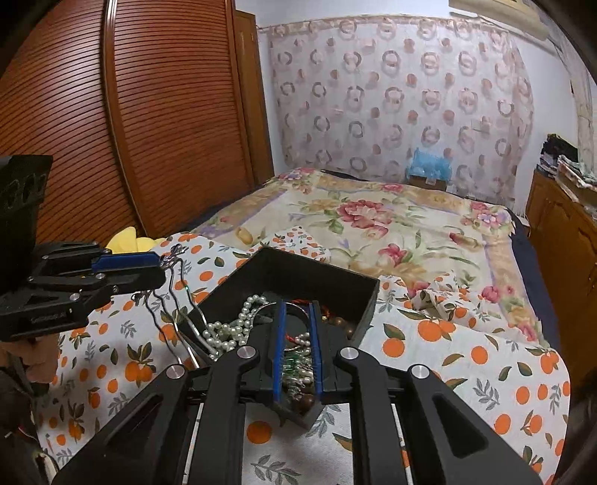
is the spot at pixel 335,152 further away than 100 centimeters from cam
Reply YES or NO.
YES
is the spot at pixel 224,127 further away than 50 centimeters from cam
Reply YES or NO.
YES
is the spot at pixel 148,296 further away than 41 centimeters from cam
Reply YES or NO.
NO
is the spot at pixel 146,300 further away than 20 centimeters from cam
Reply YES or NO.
YES
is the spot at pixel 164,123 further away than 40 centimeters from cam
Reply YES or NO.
YES
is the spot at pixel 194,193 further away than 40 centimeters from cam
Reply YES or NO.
YES
